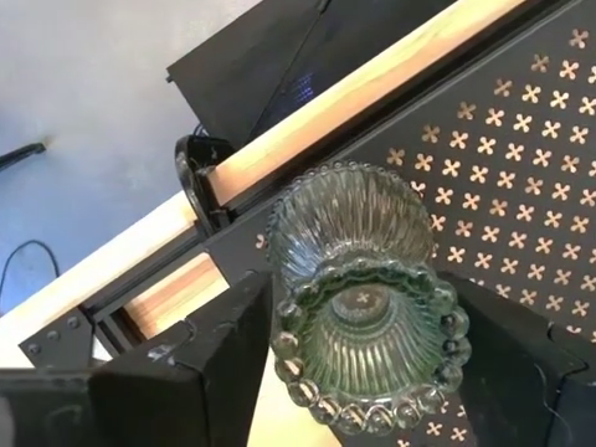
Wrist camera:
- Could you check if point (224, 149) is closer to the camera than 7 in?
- No.
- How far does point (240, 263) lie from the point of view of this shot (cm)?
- 17.0 cm.
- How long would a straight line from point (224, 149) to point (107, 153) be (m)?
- 0.959 m.
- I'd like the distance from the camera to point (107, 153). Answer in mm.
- 1142 mm.
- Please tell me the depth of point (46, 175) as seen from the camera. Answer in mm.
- 1171 mm.
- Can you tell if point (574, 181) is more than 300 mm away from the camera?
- No.
